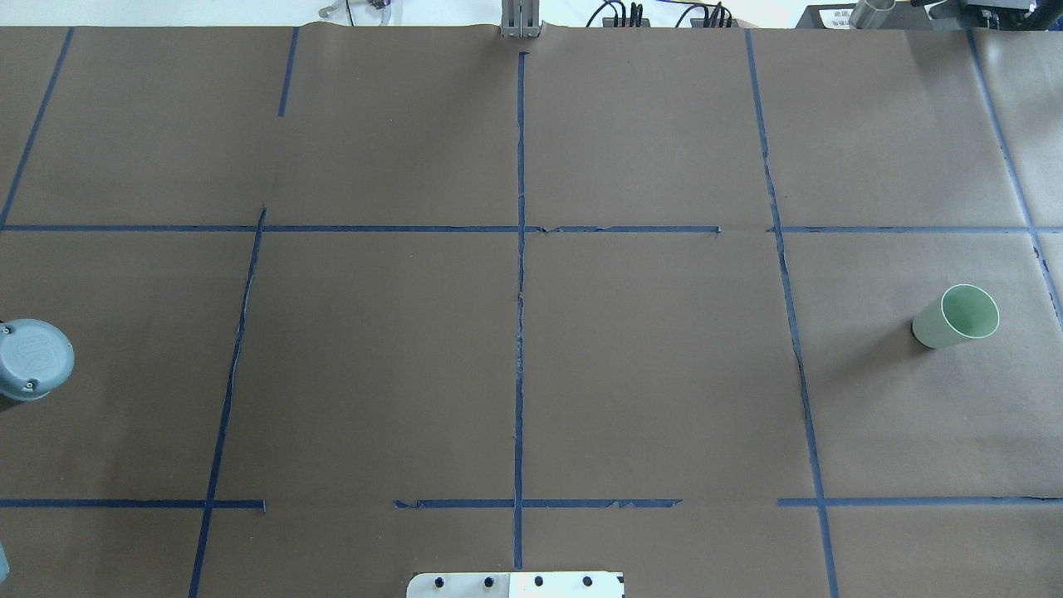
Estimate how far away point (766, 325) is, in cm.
85.0
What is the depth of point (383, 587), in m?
0.717
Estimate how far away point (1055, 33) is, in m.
1.042
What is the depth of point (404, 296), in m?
0.859
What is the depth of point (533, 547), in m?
0.738
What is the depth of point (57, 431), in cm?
78.2
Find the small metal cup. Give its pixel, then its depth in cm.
(867, 14), 107.5 cm
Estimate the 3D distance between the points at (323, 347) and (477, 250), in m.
0.265
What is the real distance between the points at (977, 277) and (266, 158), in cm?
112.5
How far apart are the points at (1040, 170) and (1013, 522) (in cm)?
56.9
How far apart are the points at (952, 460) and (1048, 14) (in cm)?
93.7
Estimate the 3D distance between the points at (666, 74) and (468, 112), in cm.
35.3
